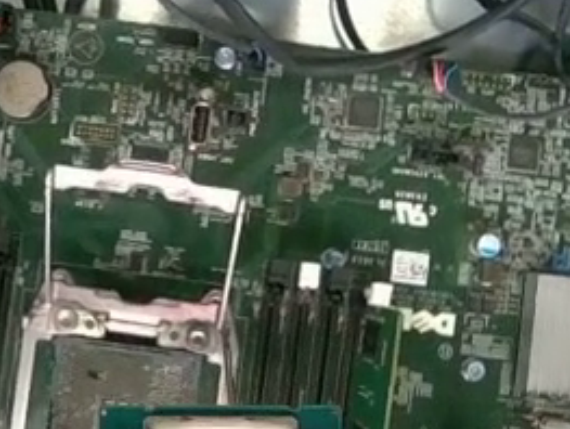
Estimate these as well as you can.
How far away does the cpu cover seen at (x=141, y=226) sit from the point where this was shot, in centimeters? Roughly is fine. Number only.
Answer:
30
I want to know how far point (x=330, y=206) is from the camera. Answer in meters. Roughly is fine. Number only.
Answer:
0.31
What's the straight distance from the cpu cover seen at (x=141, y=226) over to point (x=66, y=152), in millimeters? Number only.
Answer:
38
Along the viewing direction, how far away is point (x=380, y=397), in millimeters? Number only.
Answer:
280
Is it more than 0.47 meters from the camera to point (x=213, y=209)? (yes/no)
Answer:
No.
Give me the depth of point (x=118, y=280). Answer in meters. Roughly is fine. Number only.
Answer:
0.30
